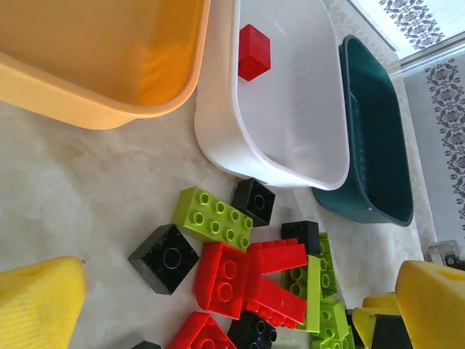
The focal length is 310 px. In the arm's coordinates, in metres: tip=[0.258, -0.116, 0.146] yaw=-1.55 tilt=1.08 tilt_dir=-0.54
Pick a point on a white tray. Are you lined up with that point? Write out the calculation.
White tray: at (307, 87)
Spot straight below the gripper: (78, 279)
Gap right in the picture ≈ 0.207 m
Gap up in the picture ≈ 0.219 m
Picture right, in the arm's axes = (cos(yaw), sin(yaw)) = (cos(-1.55), sin(-1.55)) = (0.021, -1.000)
Picture up, in the arm's axes = (-sin(yaw), cos(yaw)) = (1.000, 0.021)
Move = gap right · picture right + gap up · picture up = 0.207 · (0.021, -1.000) + 0.219 · (1.000, 0.021) = (0.223, -0.202) m
Target = tip + move = (0.258, -0.116) + (0.223, -0.202) = (0.481, -0.318) m
Distance to move = √(0.223² + (-0.202)²) = 0.301 m
Lined up (within 0.02 m)? 0.301 ≥ 0.02, so no
